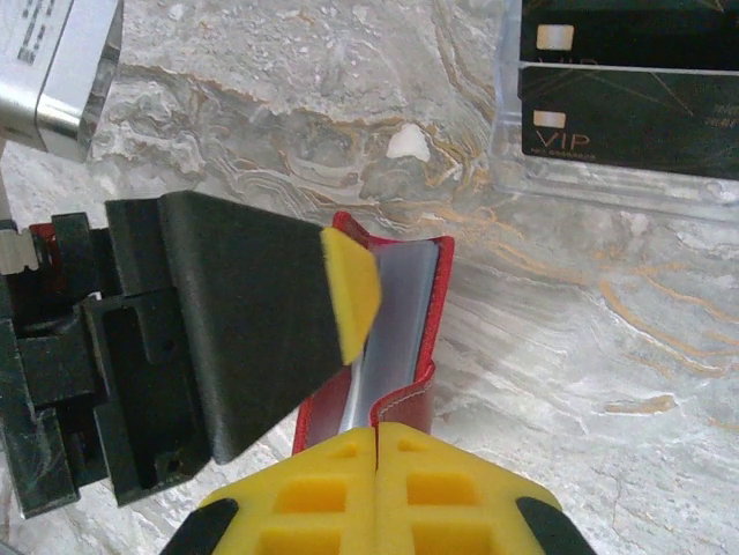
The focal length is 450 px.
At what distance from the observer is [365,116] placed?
0.736 feet

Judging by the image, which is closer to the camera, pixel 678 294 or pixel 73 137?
pixel 73 137

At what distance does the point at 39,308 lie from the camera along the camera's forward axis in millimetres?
100

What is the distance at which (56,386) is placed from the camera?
9.2 centimetres

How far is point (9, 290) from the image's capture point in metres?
0.092

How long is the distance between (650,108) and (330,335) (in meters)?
0.126

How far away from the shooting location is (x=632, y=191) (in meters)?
0.179

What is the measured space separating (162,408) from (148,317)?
0.021m

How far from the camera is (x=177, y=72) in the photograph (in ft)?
0.892

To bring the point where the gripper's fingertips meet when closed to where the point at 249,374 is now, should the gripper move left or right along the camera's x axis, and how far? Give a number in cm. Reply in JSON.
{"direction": "left", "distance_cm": 2.8}

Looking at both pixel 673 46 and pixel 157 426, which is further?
pixel 673 46

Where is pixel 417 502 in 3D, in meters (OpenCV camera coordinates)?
(0.007, 0.036, 0.073)

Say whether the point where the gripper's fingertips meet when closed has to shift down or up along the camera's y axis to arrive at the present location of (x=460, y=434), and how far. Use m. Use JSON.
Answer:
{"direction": "down", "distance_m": 0.034}

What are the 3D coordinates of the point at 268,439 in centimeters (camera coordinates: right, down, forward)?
(-5.4, 8.4, 23.5)

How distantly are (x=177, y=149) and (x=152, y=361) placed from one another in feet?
0.690

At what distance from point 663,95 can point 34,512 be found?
19.5 cm

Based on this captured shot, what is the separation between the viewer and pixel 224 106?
0.257 metres

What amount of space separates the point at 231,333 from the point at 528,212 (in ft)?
0.470

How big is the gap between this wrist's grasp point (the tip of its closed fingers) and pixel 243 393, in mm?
31

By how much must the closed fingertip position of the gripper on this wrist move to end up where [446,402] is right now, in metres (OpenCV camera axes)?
(0.033, 0.021, 0.109)

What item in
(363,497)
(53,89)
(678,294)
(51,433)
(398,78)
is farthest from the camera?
(398,78)

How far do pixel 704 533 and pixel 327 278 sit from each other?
0.564ft

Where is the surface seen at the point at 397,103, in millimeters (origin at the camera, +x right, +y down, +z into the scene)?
(13, -85, 218)

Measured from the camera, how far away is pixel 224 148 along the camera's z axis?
0.255 metres

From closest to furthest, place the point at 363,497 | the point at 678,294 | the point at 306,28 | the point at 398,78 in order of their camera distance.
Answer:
the point at 363,497
the point at 678,294
the point at 398,78
the point at 306,28

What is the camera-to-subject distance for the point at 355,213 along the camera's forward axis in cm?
22.3
